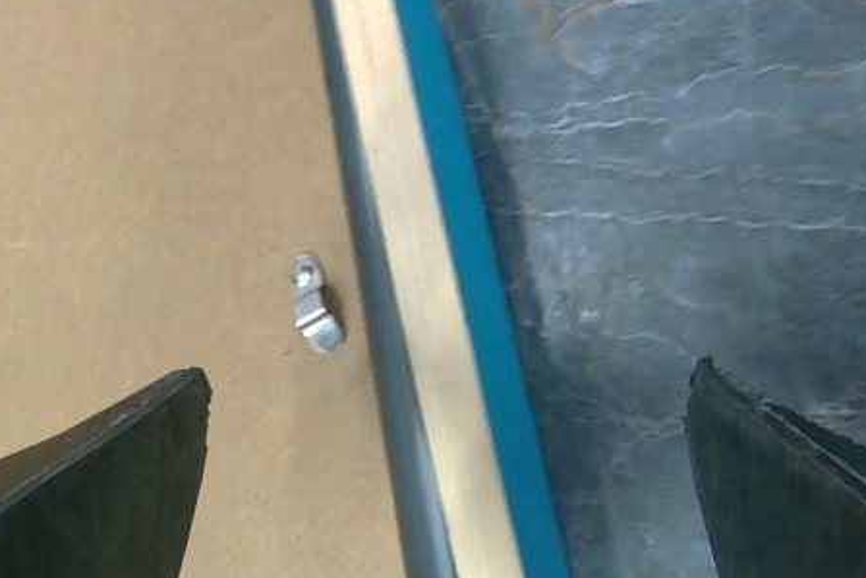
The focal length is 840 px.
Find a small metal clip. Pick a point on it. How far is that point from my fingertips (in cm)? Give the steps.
Where the fingertips would meet: at (444, 385), depth ≈ 15.0 cm
Small metal clip: at (317, 325), depth ≈ 18.2 cm
Forward = object depth - fingertip depth = 18.2 - 15.0 = 3.2 cm
Right of the fingertips ≈ -2.8 cm
Down from the fingertips ≈ -0.9 cm
Distance = √(forward² + right² + down²) = √(3.2² + (-2.8)² + (-0.9)²) = 4.3 cm
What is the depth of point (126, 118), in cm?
21.2
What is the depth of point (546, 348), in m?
0.175
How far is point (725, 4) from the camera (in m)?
0.156
